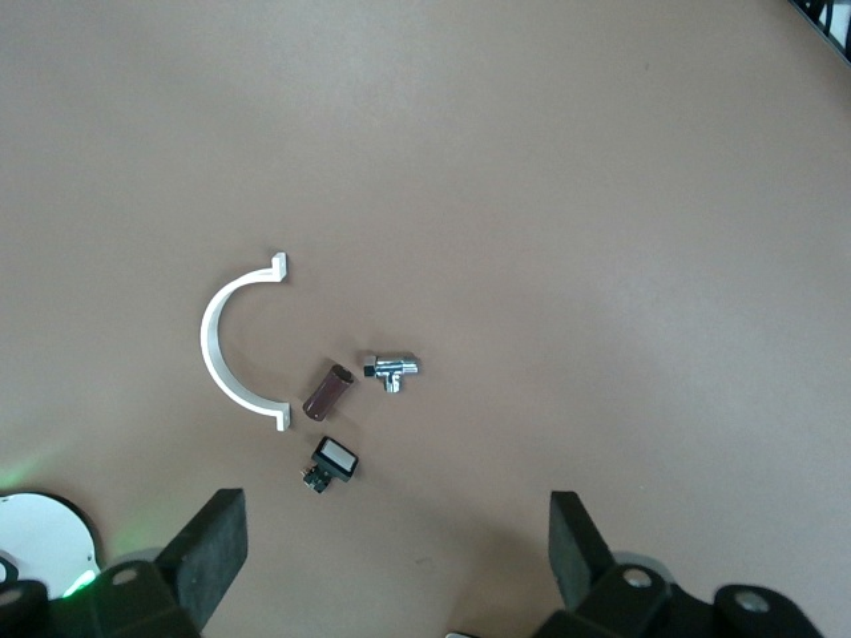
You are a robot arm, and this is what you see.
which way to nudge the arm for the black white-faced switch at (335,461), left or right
Left.
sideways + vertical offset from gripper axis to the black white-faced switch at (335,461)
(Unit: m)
Left by 0.097 metres, down by 0.129 metres.
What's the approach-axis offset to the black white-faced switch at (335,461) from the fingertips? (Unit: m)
Approximately 0.408 metres.
